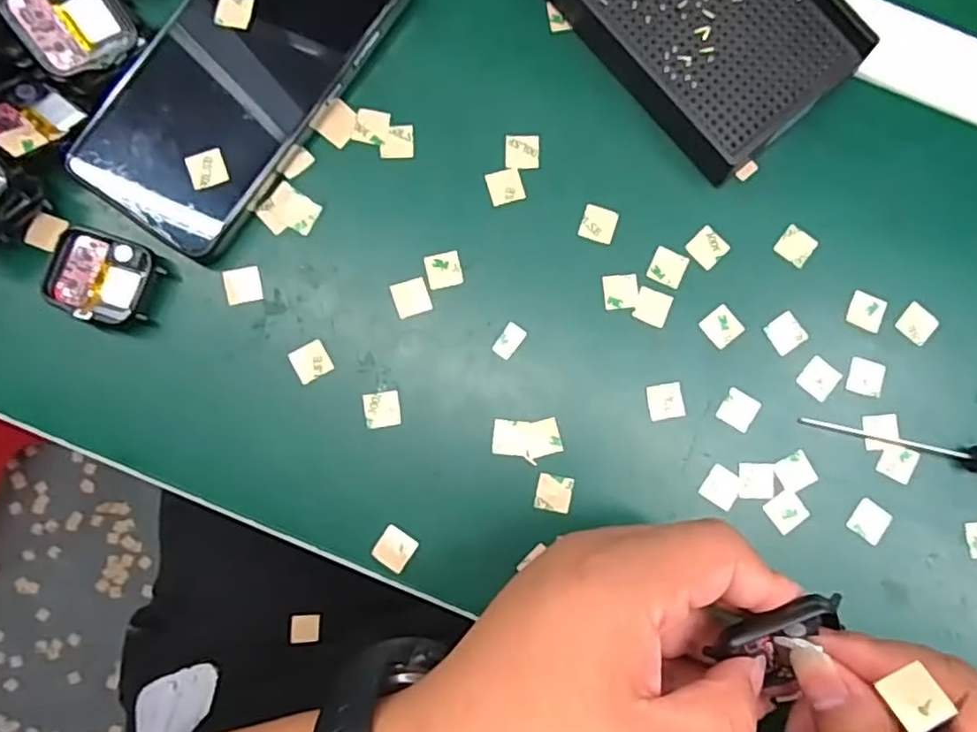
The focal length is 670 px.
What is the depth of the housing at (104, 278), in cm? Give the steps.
Edges: (50, 261), (150, 299)
True span ~ 4.7 cm
Apparent span = sqrt((150 - 50)**2 + (299 - 261)**2) = 107 px
Depth = focal length * true span / apparent span = 670 * 4.7 / 107 = 29.4 cm
